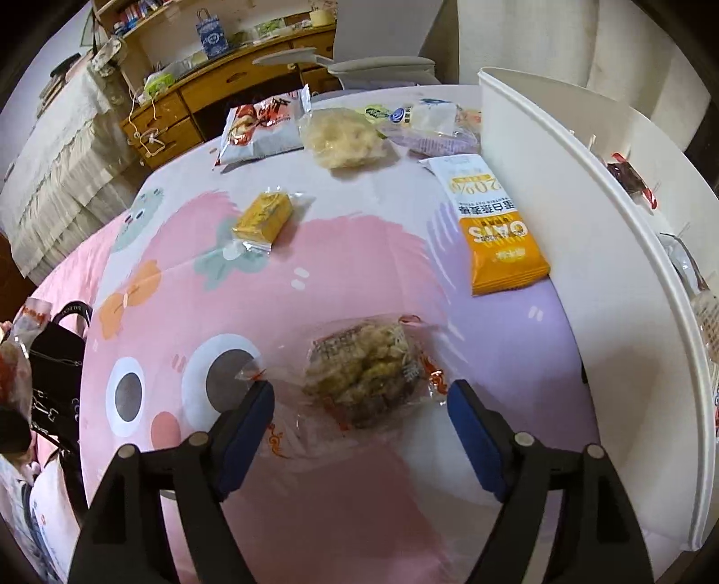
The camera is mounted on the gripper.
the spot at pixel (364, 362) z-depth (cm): 11
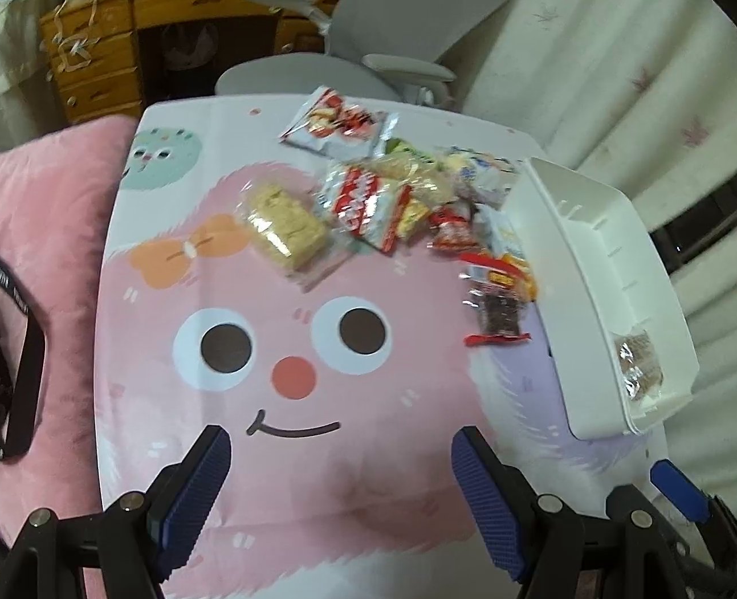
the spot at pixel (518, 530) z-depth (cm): 6
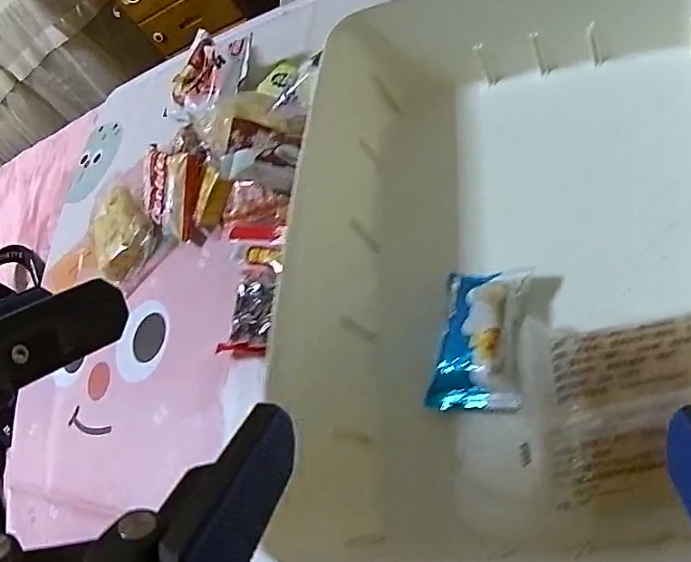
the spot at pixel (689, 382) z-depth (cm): 19
